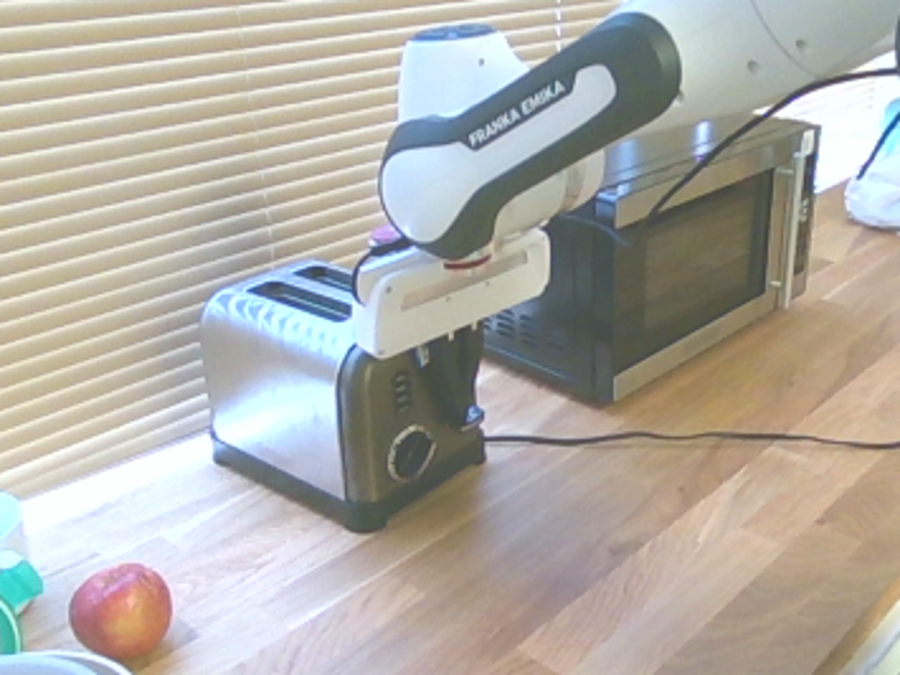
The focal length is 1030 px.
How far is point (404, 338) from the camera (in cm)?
86.2
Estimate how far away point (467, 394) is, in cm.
96.0
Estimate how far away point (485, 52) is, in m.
0.762
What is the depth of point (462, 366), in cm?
93.9
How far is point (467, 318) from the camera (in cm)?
90.6
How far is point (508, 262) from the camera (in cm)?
91.7
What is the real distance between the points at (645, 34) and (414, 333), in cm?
37.5
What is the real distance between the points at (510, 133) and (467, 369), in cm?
34.5
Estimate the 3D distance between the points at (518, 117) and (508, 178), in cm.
4.0
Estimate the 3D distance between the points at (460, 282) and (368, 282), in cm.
8.8
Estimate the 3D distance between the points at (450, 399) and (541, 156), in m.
0.375
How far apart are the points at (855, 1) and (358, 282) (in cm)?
45.0
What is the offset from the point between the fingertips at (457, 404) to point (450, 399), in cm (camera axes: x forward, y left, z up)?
-1.4, 0.5, 0.5
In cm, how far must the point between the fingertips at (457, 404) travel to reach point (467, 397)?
1.7
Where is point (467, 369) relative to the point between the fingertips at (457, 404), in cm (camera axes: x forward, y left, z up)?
-2.7, -1.3, 3.3
